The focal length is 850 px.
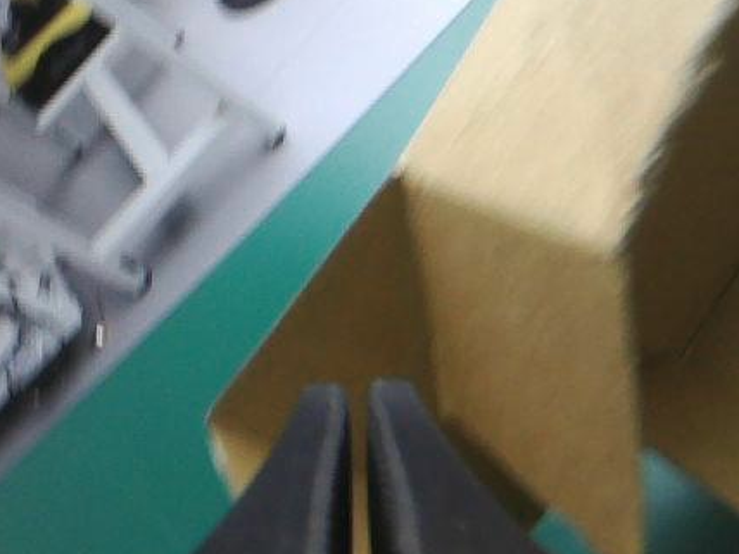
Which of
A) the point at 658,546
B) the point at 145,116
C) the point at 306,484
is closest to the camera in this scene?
the point at 306,484

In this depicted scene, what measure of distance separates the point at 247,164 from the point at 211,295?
1534 mm

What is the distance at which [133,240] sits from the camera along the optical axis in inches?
90.57

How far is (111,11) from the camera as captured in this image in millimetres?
1651

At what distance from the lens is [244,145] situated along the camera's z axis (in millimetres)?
2222

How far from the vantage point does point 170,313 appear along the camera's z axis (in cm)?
70.3

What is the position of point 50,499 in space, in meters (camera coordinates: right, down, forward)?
(-0.253, 0.176, 0.689)

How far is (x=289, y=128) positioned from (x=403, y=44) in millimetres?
361

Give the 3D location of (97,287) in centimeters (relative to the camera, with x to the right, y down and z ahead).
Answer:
(-74.4, 2.8, 232.8)

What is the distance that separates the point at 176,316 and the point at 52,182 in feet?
7.533

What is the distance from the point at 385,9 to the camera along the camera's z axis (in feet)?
6.906

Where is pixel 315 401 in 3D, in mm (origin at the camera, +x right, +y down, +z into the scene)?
(-7, 16, 110)

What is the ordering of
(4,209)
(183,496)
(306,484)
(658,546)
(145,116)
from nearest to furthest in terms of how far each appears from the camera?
(306,484), (658,546), (183,496), (4,209), (145,116)

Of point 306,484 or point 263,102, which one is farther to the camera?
point 263,102

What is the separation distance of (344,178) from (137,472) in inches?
10.44

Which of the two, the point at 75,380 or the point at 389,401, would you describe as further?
the point at 75,380

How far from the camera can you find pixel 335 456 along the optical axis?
0.319 ft

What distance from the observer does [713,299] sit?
1.294ft

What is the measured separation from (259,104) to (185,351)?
1693 mm

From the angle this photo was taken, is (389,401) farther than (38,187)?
No

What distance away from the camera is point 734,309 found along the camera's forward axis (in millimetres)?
389

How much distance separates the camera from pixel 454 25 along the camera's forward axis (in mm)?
645

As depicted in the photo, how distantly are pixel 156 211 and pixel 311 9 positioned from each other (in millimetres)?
714
